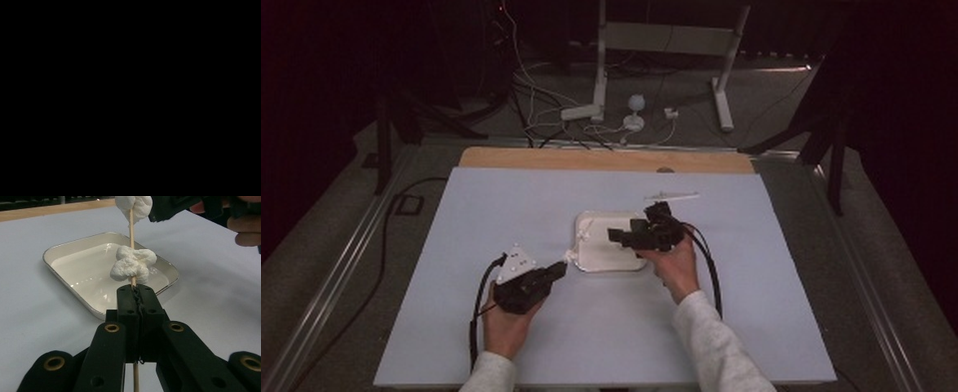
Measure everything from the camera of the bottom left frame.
Measured in 3D, the distance from the point at (182, 317) to the point at (153, 247) is seventeen centimetres.
Along the camera's viewing axis, the point at (176, 306) is twenty-four centimetres out.
The distance between the lens and the point at (184, 217) is fifty centimetres.
The estimated depth of the point at (120, 215) from the camera is forty-three centimetres.
